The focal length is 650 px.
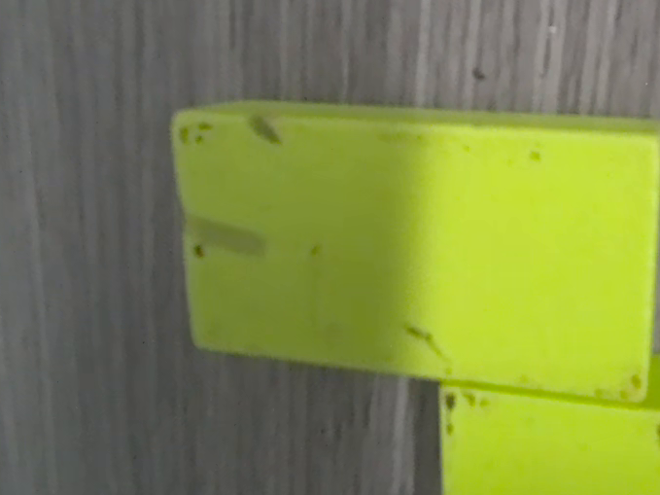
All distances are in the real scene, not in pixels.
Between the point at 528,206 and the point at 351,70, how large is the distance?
0.034m

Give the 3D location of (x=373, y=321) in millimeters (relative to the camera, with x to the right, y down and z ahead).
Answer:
(6, 8, 83)

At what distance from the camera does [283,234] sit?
0.086 meters

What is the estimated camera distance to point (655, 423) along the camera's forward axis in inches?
2.69

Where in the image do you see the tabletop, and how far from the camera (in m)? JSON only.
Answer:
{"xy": [1, 146], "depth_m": 0.126}

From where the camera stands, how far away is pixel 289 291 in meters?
0.088

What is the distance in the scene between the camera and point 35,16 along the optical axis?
11.6cm

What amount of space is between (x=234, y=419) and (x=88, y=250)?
35mm

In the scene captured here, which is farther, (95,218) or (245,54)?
(95,218)

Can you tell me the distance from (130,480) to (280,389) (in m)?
0.037

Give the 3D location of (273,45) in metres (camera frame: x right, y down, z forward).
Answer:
(-0.007, -0.027, 0.097)

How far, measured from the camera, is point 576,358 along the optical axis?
0.233ft

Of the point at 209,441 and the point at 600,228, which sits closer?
the point at 600,228

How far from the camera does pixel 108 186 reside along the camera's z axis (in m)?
0.118

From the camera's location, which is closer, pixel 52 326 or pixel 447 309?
pixel 447 309

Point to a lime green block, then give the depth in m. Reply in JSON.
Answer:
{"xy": [556, 472], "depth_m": 0.076}

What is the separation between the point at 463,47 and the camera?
0.083m

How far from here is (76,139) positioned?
118mm
